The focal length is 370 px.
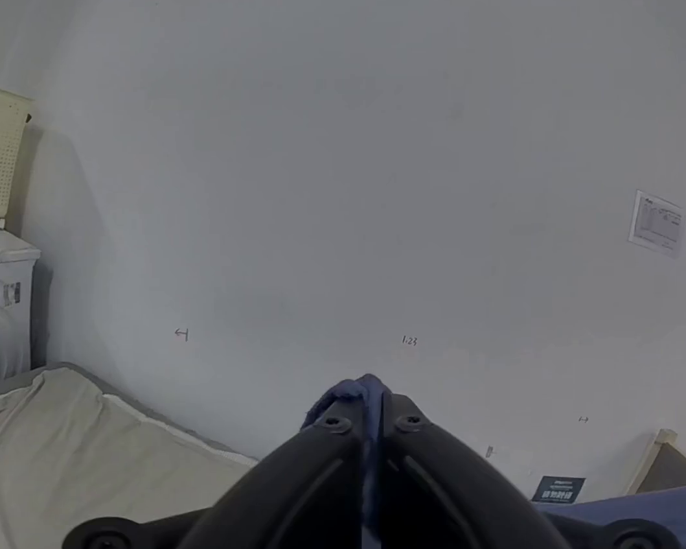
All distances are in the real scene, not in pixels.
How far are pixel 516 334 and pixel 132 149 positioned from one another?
1.288m

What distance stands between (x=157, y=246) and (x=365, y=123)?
71.4 centimetres

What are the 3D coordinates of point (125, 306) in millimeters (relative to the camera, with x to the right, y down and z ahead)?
(-711, 120, 1082)

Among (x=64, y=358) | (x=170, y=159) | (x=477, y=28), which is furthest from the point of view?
(x=64, y=358)

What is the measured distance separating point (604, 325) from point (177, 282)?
1274 mm

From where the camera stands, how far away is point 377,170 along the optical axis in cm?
93.4

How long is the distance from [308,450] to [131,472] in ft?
3.071

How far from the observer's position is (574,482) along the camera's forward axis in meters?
0.959

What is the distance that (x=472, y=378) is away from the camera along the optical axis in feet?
3.169

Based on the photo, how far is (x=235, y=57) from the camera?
37.19 inches

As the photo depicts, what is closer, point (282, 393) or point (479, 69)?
point (479, 69)

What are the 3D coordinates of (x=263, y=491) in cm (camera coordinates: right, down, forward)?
(-1.7, 4.4, 6.7)

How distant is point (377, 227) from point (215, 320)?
537mm

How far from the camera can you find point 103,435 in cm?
80.4

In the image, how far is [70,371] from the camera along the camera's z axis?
3.227 ft

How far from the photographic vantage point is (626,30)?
0.771m

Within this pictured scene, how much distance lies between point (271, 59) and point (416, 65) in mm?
420

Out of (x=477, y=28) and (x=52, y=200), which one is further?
(x=52, y=200)

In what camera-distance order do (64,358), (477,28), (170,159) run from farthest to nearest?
(64,358)
(170,159)
(477,28)

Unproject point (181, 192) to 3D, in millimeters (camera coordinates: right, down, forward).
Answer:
(-483, -232, 1014)

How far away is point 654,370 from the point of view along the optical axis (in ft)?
2.926

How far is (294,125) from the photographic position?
0.948 meters

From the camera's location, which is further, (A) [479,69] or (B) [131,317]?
(B) [131,317]
